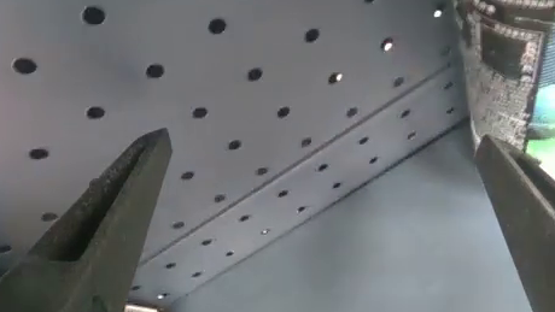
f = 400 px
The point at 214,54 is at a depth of 136 millimetres.
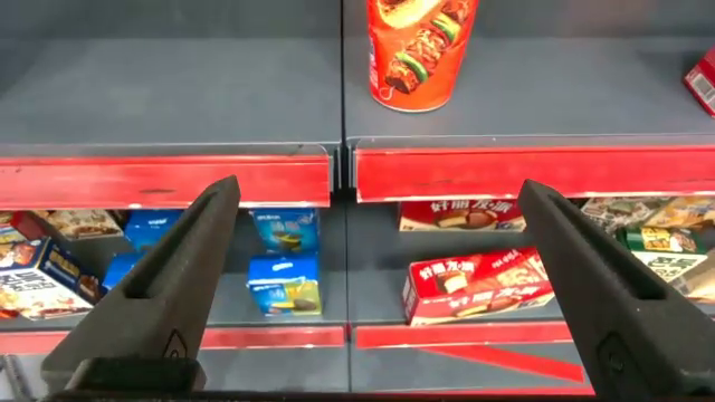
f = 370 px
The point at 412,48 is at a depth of 270 millimetres.
